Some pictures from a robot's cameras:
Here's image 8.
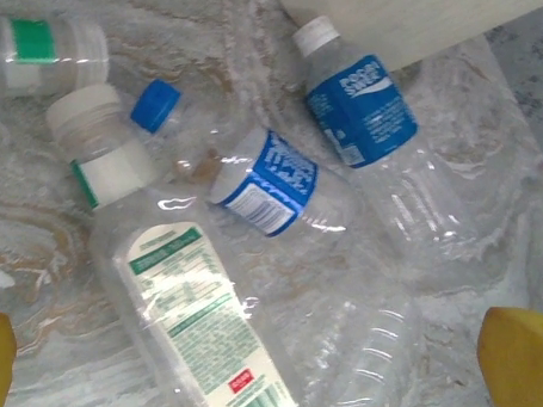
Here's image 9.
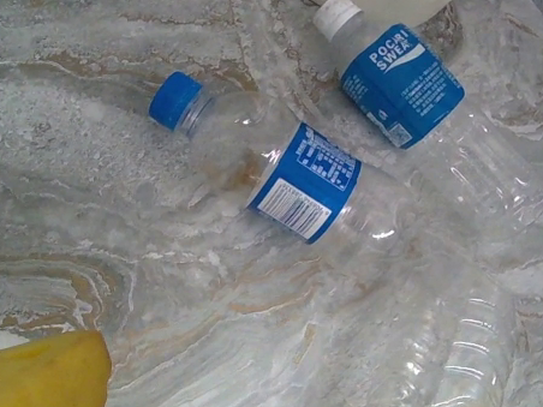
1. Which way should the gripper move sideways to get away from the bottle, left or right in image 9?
left
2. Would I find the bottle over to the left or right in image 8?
left
